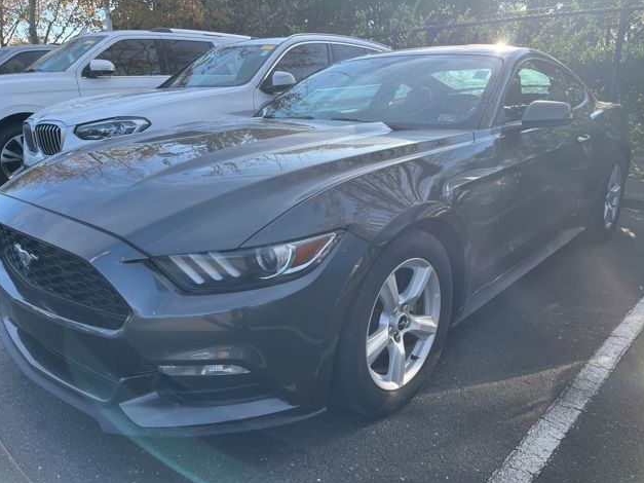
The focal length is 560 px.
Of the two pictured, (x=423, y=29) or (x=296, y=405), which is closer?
(x=296, y=405)

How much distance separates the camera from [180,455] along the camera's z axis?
222cm

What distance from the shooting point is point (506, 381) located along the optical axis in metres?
2.78

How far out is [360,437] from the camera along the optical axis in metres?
2.34

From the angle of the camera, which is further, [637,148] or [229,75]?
[637,148]

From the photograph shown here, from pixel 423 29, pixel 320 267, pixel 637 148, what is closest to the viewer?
pixel 320 267

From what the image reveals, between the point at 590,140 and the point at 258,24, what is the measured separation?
11.5m

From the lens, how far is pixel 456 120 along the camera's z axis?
10.3ft

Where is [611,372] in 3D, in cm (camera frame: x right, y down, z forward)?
(147, 67, 286)

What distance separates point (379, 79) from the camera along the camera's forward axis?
365cm

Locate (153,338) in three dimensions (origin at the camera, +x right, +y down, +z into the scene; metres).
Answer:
(-0.55, 0.31, 1.83)

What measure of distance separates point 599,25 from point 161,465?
9646 millimetres

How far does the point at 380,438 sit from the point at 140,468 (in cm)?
96

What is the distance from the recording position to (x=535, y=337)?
323 cm

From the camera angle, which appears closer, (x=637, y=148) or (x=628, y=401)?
(x=628, y=401)

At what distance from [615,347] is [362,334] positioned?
70.3 inches

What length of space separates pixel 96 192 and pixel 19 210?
36cm

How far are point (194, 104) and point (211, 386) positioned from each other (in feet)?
12.6

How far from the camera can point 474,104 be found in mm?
3213

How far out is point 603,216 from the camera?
477cm

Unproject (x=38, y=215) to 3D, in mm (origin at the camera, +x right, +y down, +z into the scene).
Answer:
(-1092, -101, 2177)

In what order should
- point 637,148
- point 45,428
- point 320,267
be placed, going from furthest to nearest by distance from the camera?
point 637,148, point 45,428, point 320,267

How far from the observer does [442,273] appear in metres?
2.62
